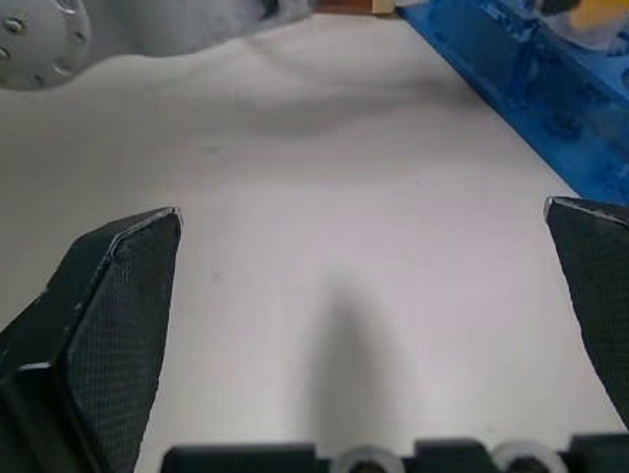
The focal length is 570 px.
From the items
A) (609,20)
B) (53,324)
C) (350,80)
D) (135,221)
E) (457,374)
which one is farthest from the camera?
(350,80)

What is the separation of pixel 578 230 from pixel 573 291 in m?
0.01

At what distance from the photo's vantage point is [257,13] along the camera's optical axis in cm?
15.5

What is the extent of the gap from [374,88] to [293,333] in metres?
0.14

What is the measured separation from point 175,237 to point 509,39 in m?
0.18

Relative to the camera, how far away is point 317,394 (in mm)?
152

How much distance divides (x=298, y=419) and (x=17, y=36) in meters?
0.12

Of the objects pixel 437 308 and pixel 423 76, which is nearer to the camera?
pixel 437 308

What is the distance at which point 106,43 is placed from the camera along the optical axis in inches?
6.12

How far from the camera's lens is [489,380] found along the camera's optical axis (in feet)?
0.51

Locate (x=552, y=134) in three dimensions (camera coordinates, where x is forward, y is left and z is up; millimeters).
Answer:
(222, -95, 41)

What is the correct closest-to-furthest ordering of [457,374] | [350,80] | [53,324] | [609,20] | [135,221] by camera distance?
[53,324] < [135,221] < [457,374] < [609,20] < [350,80]

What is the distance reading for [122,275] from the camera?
0.253ft

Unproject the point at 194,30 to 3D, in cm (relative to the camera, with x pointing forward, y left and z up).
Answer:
(15.0, 3.2, 5.5)

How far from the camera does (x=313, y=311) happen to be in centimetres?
17.1

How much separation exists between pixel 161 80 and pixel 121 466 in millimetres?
213

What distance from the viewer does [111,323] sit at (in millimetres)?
72

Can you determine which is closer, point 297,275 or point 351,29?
point 297,275

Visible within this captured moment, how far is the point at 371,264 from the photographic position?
0.18 m

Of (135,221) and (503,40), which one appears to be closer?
(135,221)

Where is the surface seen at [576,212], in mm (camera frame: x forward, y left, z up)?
(92, -43, 4)

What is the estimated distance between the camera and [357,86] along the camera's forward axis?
25.6 centimetres

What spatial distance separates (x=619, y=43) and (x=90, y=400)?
0.744 ft
